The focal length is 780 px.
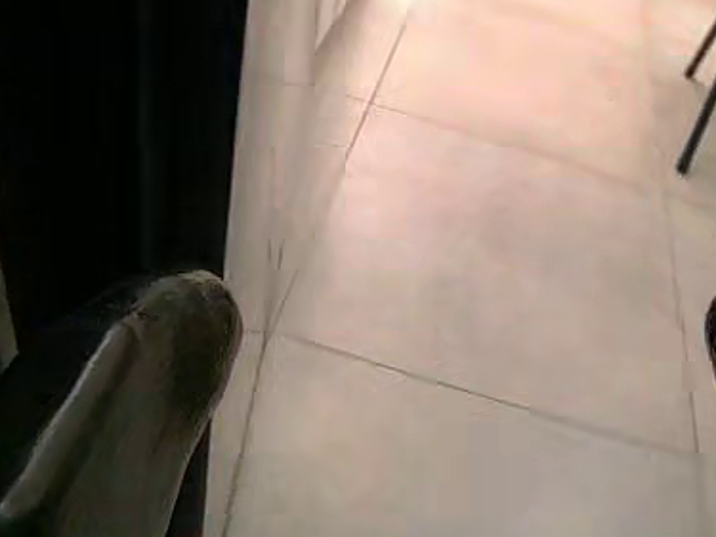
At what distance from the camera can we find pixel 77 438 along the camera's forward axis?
0.218 feet

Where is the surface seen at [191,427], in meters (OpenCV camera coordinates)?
(-0.021, 0.020, 0.099)

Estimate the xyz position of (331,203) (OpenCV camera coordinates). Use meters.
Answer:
(-0.039, -0.101, 1.199)

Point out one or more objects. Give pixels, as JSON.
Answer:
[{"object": "beige tiled floor", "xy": [505, 258]}]

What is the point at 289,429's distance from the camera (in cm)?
92.9

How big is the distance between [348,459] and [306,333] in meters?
0.18

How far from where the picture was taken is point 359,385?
0.98 metres

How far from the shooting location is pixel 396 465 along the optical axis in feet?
3.01

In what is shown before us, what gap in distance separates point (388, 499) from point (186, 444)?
831 mm

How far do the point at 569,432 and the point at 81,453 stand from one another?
98.2cm

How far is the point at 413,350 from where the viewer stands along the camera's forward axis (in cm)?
103.3

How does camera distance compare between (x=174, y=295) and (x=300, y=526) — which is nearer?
(x=174, y=295)

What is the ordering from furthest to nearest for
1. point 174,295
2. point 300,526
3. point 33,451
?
point 300,526 > point 174,295 > point 33,451

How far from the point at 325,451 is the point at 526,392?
11.08 inches

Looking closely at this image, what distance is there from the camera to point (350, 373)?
0.99 meters

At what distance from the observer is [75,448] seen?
0.216ft

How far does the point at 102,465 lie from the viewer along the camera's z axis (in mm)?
70

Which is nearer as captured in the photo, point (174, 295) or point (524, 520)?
point (174, 295)
